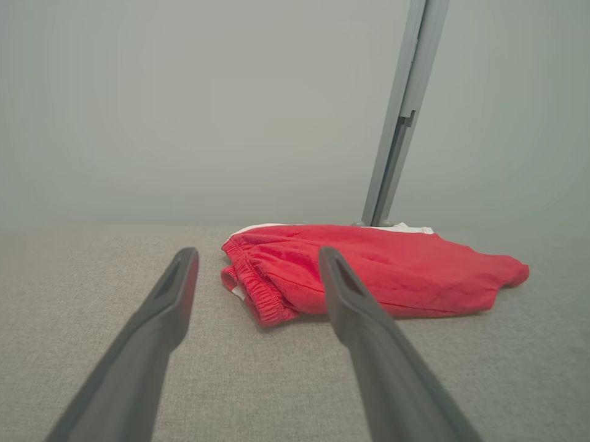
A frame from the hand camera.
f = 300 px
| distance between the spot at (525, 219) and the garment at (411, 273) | 30 inches. |
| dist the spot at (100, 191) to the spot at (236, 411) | 24 inches. |
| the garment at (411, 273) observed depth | 11 inches. |
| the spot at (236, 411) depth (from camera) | 7 inches. |
